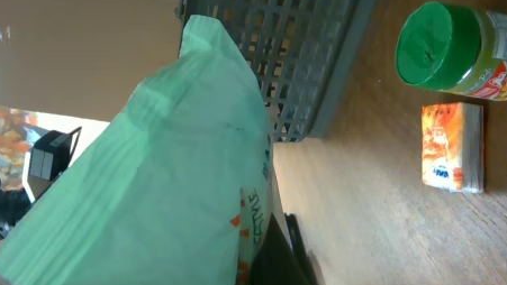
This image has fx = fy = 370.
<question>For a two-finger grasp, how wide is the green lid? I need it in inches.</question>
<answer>2.5</answer>
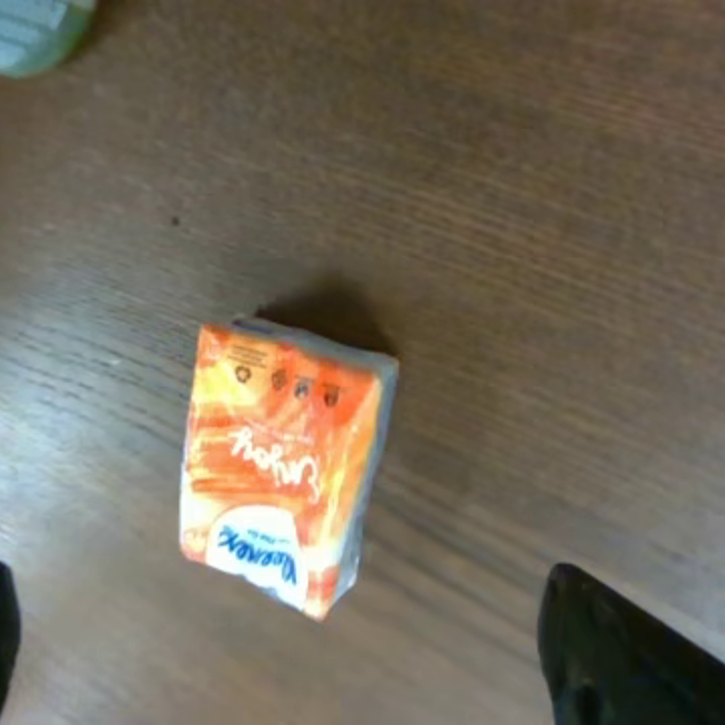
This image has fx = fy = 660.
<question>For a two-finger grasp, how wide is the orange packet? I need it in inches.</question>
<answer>2.1</answer>
